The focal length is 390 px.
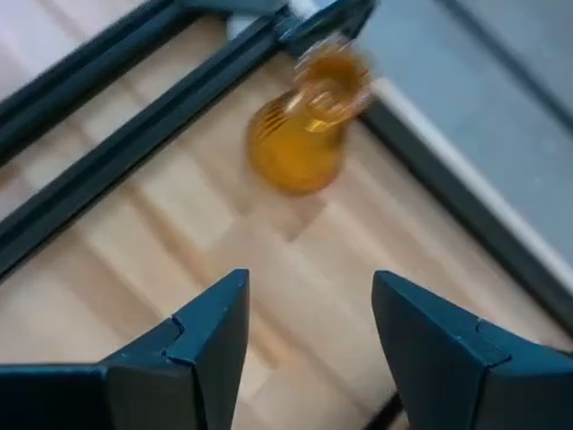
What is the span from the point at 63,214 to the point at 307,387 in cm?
17.9

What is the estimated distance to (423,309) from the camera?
0.08 metres

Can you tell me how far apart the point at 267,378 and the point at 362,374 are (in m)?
0.06

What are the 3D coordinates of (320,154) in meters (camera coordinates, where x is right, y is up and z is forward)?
(0.022, 0.039, 0.249)

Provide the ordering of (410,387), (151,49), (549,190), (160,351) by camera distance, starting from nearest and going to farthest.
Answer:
(160,351) < (410,387) < (151,49) < (549,190)

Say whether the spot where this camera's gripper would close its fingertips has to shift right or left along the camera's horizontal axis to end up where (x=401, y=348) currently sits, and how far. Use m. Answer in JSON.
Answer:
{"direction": "right", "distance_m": 0.018}

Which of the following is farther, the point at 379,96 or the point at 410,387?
the point at 379,96

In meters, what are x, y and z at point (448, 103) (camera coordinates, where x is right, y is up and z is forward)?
(0.544, 0.376, 1.311)

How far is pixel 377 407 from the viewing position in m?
0.24

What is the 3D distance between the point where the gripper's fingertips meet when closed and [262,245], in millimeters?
142

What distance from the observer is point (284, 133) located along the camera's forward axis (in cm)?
23.9

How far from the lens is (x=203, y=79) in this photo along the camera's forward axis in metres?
0.24

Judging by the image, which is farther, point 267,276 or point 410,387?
point 267,276

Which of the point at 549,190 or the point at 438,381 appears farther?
the point at 549,190

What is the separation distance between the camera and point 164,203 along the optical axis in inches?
9.56

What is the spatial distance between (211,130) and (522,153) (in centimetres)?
138.7

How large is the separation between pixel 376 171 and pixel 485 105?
1284 mm

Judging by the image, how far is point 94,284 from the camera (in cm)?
22.7

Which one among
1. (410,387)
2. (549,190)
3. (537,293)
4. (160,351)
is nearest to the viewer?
(160,351)

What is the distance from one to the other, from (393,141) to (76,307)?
0.23m

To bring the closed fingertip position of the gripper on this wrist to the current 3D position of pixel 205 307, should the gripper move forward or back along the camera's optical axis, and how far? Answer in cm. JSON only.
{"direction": "back", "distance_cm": 3.0}

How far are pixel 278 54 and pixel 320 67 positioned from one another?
98mm

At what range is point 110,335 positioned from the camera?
22.3cm

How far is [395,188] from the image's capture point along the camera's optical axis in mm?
275

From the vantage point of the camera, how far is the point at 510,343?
65 mm

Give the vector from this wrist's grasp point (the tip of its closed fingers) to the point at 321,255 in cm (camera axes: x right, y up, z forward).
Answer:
(1.5, -0.6, 14.6)

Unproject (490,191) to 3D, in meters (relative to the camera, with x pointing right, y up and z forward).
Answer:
(0.146, 0.017, 0.280)
